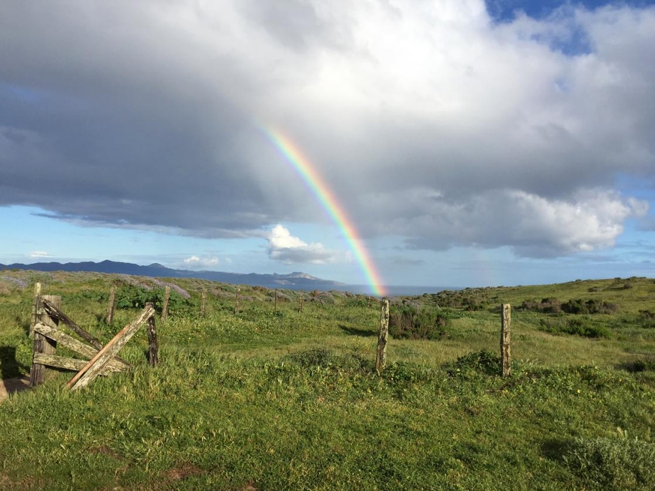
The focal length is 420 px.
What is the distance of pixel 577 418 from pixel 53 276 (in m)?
58.3

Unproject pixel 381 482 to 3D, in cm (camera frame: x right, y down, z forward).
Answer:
(80, 348, 622)

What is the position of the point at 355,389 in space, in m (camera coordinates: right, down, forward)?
(0.76, 3.85, 11.30)

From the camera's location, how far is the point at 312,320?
29124mm

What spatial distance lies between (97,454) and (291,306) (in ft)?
110

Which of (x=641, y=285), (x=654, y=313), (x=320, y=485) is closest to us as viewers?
(x=320, y=485)

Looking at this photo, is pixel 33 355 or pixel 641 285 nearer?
pixel 33 355

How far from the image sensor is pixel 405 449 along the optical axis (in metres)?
7.49

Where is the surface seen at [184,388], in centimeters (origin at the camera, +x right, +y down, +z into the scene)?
(-348, 350, 1041)

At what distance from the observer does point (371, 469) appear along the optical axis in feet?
21.7

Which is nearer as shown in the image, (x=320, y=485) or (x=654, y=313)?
(x=320, y=485)

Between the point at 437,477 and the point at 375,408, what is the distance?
3525 mm

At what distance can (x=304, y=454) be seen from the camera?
7066mm

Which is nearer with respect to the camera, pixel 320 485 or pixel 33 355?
pixel 320 485

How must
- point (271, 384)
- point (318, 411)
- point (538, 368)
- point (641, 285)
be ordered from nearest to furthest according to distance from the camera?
point (318, 411)
point (271, 384)
point (538, 368)
point (641, 285)

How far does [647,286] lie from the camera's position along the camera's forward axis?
59.1 metres

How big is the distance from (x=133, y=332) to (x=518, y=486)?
908cm

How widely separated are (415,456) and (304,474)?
204cm

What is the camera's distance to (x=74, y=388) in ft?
31.4

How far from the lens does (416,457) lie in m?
7.15

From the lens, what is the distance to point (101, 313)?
23529mm

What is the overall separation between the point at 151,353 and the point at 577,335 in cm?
2867

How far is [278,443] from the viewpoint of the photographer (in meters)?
7.56
